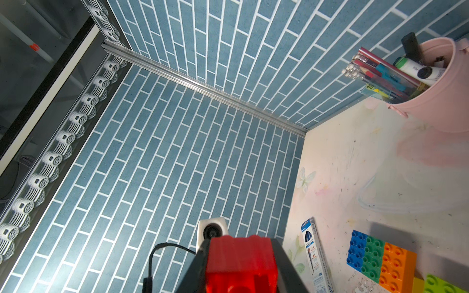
(1) How far am I from the orange brick @ (x=399, y=259), measured at the fingertips in meters? Roughly is fine. Format: JSON
Solution: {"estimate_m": 0.31}
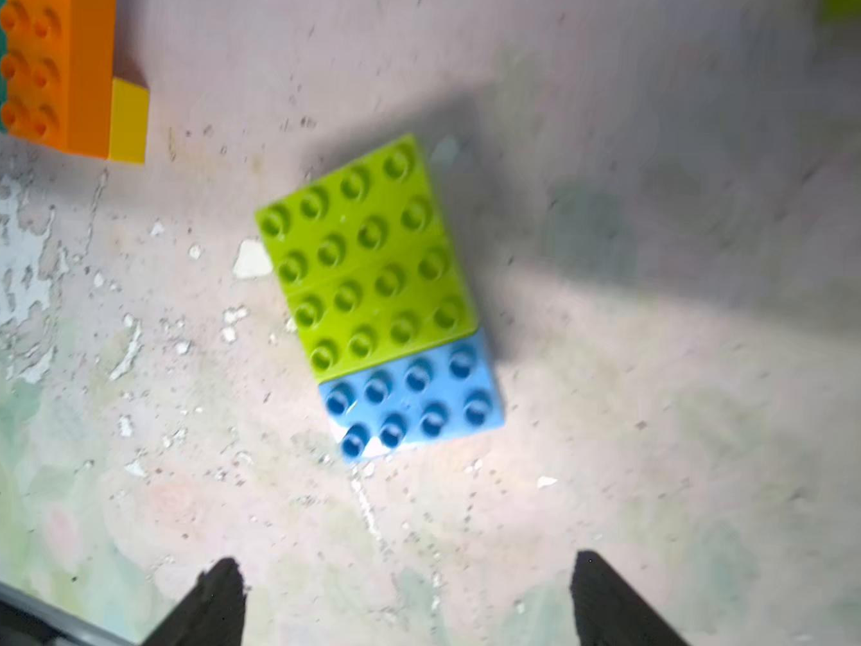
(2) How far am I from the orange brick @ (x=59, y=11), measured at the fingertips in meters? Roughly is fine. Format: JSON
Solution: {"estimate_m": 0.22}
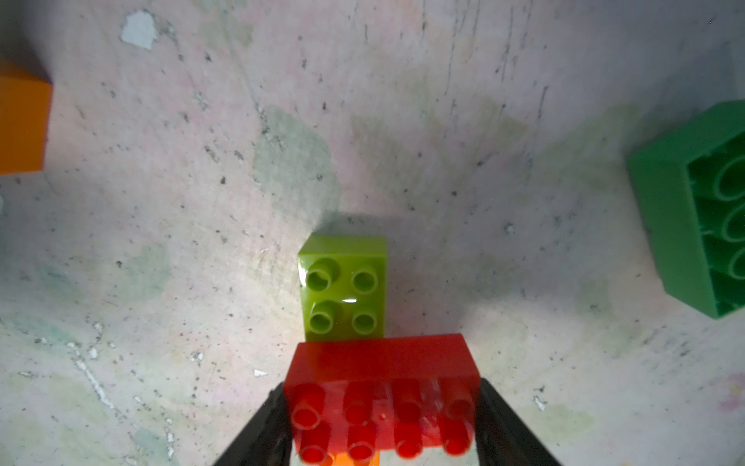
(3) How far am I from the green brick @ (x=686, y=170), measured at the fingertips in meters? Roughly is fine. Format: JSON
Solution: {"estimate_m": 0.12}
